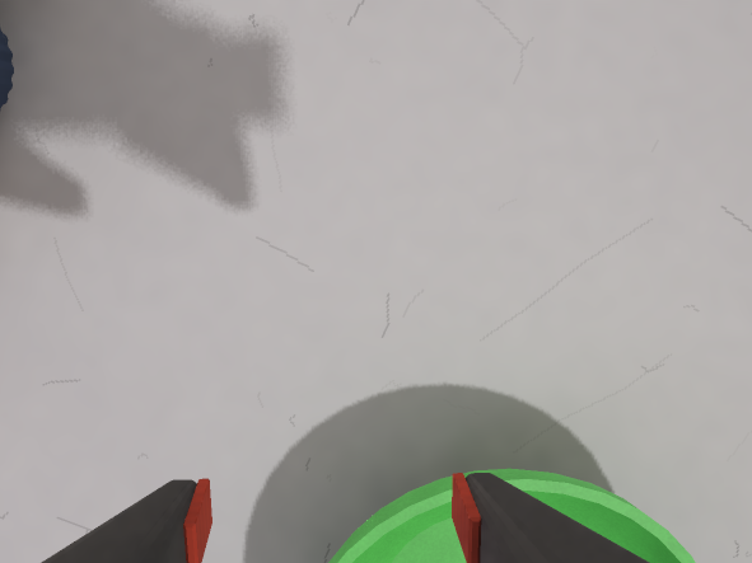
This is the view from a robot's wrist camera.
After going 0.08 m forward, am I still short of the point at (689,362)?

yes

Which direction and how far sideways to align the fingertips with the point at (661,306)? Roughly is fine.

My estimate is 0.09 m right.

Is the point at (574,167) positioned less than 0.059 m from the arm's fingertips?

no

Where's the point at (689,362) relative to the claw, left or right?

right

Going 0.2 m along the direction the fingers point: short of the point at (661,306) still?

no

